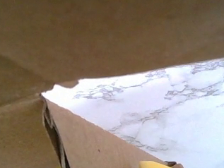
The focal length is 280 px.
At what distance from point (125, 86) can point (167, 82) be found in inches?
1.93

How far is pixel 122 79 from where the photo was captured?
1.096 feet

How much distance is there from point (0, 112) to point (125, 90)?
0.251m

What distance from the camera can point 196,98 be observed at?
27.5cm

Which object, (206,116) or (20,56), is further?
(206,116)

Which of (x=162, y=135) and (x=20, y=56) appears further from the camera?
(x=162, y=135)

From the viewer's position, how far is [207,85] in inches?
11.07

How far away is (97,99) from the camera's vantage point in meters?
0.327

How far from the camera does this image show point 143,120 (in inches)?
11.08

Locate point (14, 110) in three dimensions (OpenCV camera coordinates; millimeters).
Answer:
(-25, 7, 72)

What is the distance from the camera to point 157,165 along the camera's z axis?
0.285 ft

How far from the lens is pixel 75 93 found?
0.349 metres

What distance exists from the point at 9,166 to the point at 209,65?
0.253m

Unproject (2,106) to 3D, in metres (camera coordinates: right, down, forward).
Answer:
(-0.028, 0.006, 0.072)

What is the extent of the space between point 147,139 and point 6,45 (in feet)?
0.733

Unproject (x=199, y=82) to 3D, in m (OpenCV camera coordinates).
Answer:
(0.091, -0.002, 0.287)

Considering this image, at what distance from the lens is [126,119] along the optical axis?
291 millimetres

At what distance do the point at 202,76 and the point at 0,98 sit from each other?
252 mm

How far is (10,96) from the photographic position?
0.231 feet

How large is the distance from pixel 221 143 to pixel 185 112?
46mm
